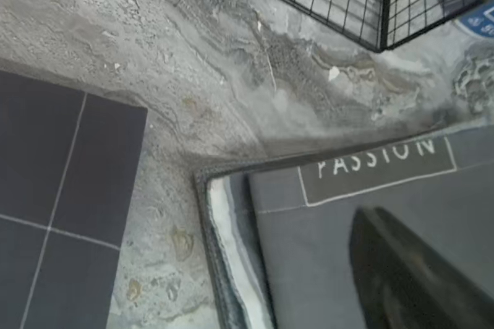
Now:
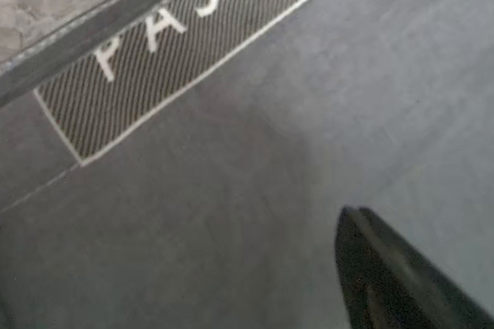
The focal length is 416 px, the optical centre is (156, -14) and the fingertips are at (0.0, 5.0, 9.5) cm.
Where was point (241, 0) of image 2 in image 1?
[369, 170]
